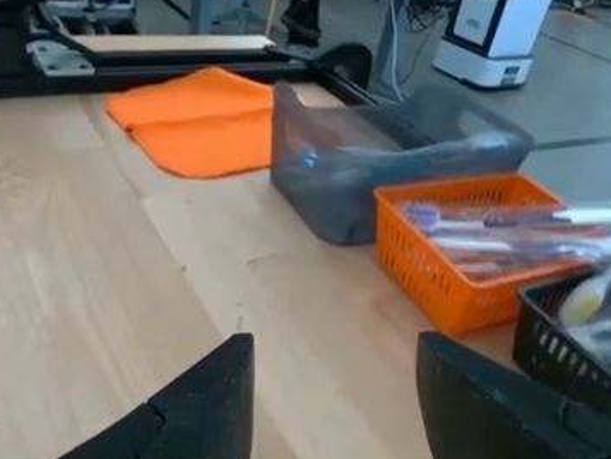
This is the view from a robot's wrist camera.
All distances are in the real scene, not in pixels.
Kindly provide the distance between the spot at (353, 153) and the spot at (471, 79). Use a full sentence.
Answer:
From the spot at (353, 153) to the spot at (471, 79) it is 356.8 centimeters.
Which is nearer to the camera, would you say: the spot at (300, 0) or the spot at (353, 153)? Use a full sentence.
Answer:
From the camera's viewpoint, the closer of the spot at (300, 0) and the spot at (353, 153) is the spot at (353, 153).
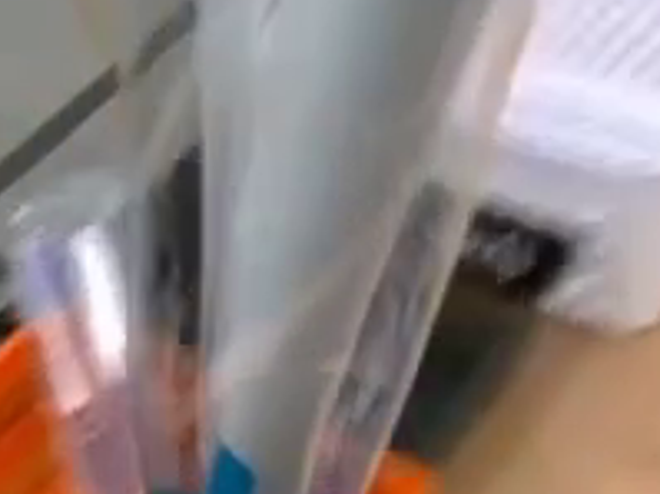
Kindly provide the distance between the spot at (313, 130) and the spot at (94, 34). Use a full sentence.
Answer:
From the spot at (313, 130) to the spot at (94, 34) it is 223.8 centimeters.
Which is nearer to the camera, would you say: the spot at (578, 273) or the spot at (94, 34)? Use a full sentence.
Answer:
From the camera's viewpoint, the closer of the spot at (578, 273) and the spot at (94, 34) is the spot at (578, 273).
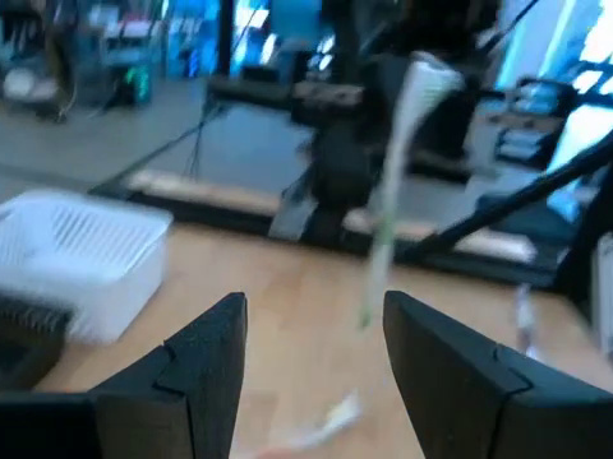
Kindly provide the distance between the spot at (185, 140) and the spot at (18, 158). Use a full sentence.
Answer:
From the spot at (185, 140) to the spot at (18, 158) it is 138.9 centimeters.
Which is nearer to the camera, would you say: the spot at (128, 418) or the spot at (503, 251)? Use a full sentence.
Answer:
From the camera's viewpoint, the closer of the spot at (128, 418) and the spot at (503, 251) is the spot at (128, 418).
